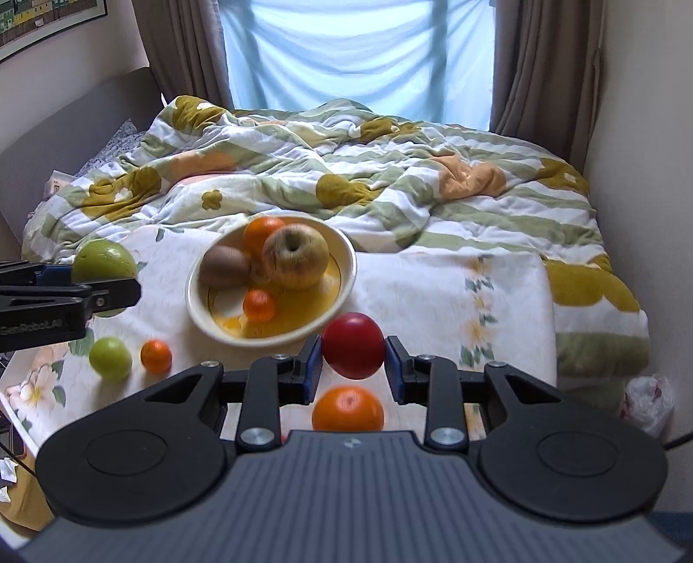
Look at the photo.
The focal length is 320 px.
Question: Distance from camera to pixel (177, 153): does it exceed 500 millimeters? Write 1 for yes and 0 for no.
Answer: 1

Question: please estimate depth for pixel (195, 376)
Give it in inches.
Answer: Roughly 3.3 inches.

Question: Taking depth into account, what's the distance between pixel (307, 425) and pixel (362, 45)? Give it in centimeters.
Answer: Roughly 147.7 centimeters.

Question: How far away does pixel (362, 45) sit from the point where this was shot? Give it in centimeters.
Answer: Roughly 120.4 centimeters.

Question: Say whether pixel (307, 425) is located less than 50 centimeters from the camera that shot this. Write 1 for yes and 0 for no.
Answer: 1

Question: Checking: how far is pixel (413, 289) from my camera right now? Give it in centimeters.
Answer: Roughly 35.9 centimeters.

